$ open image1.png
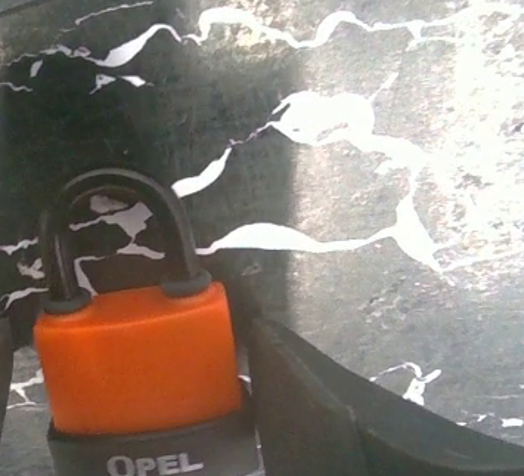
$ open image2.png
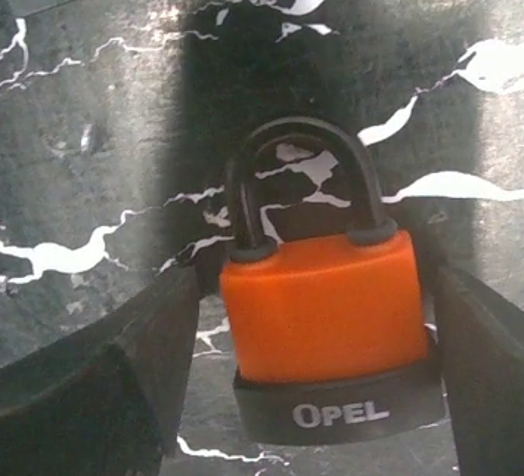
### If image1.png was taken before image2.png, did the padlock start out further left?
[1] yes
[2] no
[1]

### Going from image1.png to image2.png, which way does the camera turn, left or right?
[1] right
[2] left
[2]

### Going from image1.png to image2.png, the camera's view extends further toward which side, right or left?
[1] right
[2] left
[2]

